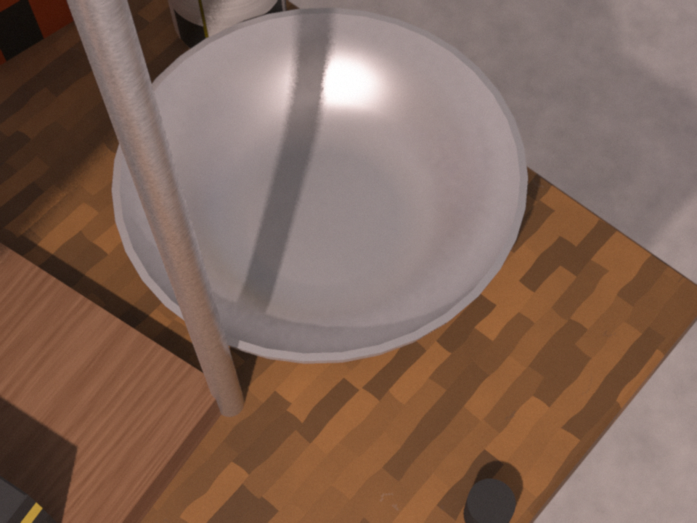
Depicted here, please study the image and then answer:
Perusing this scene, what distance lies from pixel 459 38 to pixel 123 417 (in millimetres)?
1203

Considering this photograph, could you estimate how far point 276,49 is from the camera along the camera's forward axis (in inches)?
18.10

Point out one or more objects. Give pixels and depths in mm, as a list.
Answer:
- cap (489, 503): 377 mm

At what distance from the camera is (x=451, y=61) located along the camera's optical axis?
442 millimetres

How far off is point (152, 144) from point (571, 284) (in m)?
0.235

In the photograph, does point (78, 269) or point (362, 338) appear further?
point (78, 269)

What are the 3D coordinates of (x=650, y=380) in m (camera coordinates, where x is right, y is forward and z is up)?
(0.359, 1.270, -0.142)

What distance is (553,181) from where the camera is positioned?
4.594 feet

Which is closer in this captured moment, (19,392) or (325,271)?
(19,392)

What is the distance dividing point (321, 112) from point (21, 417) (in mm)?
180

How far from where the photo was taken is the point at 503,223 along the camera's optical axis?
16.32 inches

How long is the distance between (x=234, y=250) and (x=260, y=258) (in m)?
0.012

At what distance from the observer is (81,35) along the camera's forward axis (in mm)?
214

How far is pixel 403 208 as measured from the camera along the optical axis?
44.9 centimetres

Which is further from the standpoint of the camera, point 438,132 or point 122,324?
point 438,132

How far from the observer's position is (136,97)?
0.231 m

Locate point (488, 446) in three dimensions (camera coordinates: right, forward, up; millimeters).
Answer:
(53, 405, -70)

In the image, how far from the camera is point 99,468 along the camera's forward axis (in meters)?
0.385
